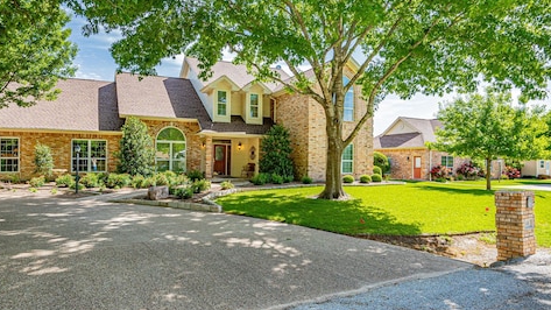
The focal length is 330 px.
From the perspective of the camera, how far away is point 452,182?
25.6 m

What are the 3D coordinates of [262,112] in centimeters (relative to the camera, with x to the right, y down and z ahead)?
(-88, -278, 2149)

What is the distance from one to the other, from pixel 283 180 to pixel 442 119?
384 inches

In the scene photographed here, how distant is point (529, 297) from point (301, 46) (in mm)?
8282

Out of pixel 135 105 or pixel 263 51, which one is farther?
pixel 135 105

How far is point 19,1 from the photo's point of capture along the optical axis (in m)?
7.14

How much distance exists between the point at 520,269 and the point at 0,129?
70.0 ft

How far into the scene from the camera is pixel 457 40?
10.8m

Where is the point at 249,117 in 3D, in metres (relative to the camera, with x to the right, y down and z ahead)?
(-1.67, -2.40, 20.82)

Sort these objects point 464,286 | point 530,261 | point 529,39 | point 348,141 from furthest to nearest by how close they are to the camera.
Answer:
point 348,141
point 529,39
point 530,261
point 464,286

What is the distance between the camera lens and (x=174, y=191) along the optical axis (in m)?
12.4

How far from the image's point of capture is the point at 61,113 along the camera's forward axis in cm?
1819

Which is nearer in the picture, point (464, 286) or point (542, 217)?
point (464, 286)

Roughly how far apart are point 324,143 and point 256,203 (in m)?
9.20

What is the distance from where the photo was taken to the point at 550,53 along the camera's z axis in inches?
391

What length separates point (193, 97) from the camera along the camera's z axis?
21.8 metres

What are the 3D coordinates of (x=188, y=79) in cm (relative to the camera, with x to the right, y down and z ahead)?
(-644, -549, 2377)

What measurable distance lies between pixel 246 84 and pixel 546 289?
18570 mm

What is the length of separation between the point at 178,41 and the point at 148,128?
9.48 m

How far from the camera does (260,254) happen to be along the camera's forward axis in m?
5.73

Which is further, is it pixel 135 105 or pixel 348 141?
pixel 135 105

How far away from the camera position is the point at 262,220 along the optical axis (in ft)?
28.7

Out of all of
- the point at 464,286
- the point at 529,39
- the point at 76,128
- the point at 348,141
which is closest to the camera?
the point at 464,286
